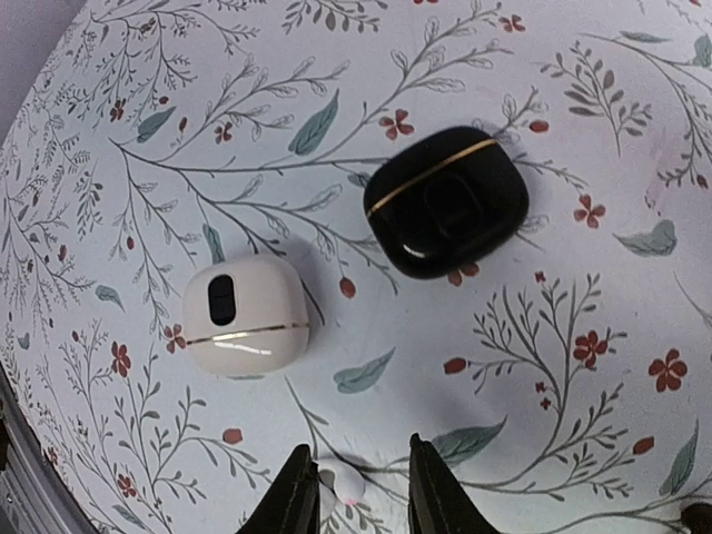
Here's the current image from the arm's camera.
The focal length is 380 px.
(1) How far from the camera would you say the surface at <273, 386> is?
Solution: About 14.7 centimetres.
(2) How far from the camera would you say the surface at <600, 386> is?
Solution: About 11.2 centimetres.
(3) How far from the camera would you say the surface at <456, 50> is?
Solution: About 14.5 centimetres.
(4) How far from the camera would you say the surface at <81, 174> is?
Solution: About 21.1 centimetres.
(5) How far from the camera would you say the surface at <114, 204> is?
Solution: About 19.3 centimetres.
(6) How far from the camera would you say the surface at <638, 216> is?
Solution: About 11.5 centimetres.
